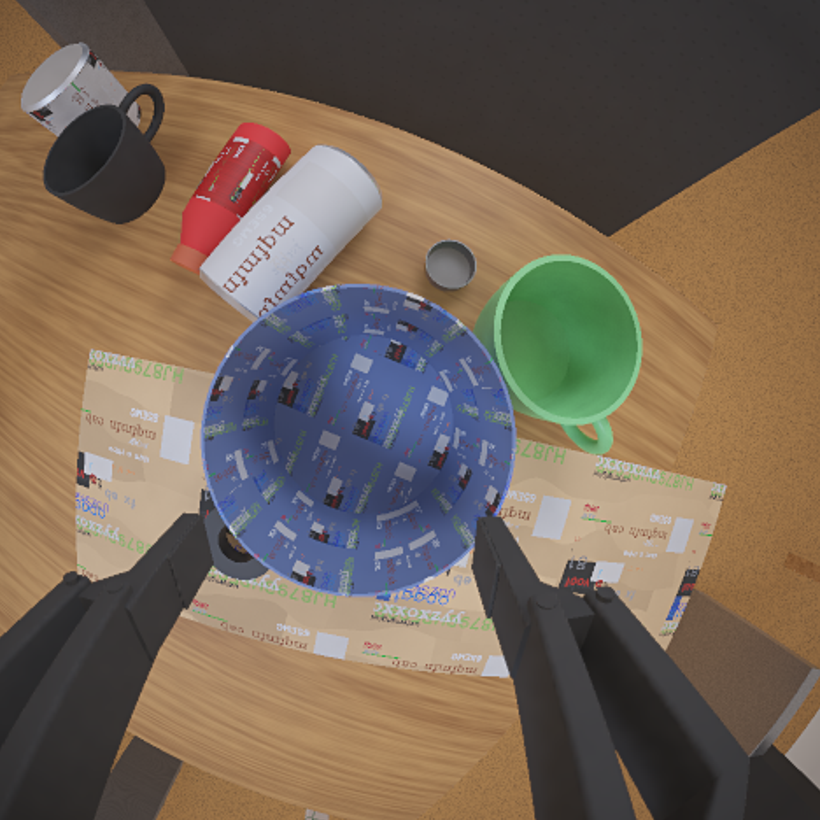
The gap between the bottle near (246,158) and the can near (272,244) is 0.5 centimeters.
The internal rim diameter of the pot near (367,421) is 13.8 centimeters.
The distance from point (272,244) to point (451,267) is 13.3 centimeters.
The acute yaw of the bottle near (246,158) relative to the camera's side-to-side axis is 63°.
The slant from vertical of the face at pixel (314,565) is 1°.
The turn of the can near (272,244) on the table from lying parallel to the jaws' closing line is 49°.
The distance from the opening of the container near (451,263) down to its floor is 1.3 centimeters.
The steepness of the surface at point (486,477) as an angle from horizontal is 89°.
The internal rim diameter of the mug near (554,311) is 8.9 centimeters.
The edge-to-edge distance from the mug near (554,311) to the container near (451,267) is 2.1 centimeters.
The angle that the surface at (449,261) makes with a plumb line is 90°.
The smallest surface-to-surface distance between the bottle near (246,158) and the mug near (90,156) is 5.2 centimeters.
